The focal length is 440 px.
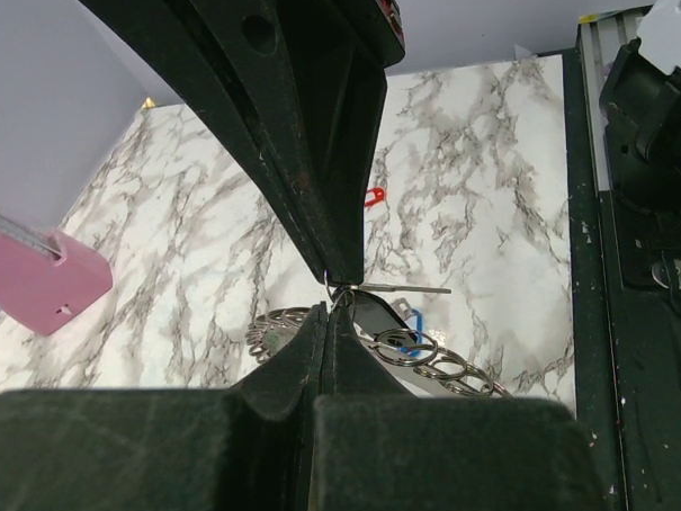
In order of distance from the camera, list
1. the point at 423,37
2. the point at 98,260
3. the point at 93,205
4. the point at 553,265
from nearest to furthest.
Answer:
1. the point at 553,265
2. the point at 98,260
3. the point at 423,37
4. the point at 93,205

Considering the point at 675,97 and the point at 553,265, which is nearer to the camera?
the point at 675,97

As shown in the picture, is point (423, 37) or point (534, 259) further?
point (423, 37)

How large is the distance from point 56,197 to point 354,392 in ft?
2.528

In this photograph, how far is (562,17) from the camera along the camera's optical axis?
0.576 m

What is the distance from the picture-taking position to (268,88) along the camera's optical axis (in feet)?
0.389

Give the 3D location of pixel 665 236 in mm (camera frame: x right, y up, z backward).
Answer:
(280, 16, -370)

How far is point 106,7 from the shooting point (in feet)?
0.363

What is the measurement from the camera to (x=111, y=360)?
49.3 cm

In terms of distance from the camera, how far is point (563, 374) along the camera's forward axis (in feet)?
1.118

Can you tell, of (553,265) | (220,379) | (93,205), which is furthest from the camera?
(93,205)

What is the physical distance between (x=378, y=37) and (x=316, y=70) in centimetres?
2.6

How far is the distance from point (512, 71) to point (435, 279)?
32.5 cm

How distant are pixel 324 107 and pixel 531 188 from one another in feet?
1.218

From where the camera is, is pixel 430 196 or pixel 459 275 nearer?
pixel 459 275

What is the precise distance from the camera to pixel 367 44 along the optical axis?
152mm

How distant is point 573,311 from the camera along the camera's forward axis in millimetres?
374

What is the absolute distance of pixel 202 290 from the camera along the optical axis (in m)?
0.512

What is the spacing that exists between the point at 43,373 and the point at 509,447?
618 mm

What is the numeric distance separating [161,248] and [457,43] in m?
0.503

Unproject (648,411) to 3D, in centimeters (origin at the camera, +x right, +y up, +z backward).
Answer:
(22.4, -11.3, -31.0)

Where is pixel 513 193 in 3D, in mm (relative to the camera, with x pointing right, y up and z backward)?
(181, 65, -456)

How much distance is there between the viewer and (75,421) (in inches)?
1.27
